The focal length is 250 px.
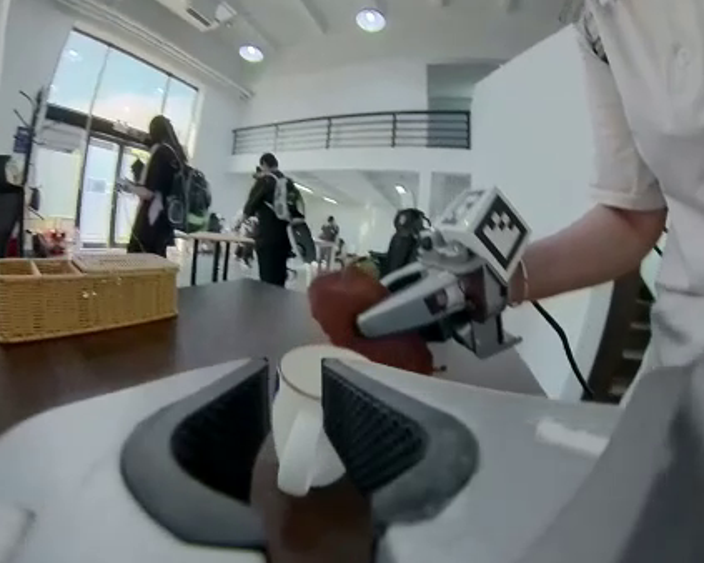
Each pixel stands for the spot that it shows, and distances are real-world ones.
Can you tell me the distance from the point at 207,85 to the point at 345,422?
7291 millimetres

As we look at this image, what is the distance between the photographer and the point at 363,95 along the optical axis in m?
4.595

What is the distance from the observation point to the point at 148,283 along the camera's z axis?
33.7 centimetres

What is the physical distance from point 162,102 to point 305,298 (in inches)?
250.57

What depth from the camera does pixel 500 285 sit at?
8.98 inches

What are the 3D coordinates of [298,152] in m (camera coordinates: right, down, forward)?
(-1.165, -3.006, 5.231)

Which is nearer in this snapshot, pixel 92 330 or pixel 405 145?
pixel 92 330

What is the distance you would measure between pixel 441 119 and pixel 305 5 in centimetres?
369.7

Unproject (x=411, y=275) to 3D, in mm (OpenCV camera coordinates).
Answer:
(68, -6, 289)

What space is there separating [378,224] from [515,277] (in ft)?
18.678

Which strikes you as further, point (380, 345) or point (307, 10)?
point (307, 10)

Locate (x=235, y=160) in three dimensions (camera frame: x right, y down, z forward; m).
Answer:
(-3.077, -3.233, 5.703)

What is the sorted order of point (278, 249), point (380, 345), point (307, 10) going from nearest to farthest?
point (380, 345), point (278, 249), point (307, 10)

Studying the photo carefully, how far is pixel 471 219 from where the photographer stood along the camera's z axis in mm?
221

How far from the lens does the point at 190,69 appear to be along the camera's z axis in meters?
3.773

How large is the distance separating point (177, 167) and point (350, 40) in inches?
236.20

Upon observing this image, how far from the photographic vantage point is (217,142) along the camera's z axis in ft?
16.764

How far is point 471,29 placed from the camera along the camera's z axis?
355.2 centimetres

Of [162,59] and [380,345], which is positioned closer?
[380,345]

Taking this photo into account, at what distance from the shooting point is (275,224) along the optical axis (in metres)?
2.375

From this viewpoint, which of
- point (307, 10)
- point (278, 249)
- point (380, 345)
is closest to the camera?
point (380, 345)

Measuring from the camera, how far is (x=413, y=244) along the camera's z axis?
1716 millimetres

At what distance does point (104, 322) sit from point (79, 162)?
5.524m
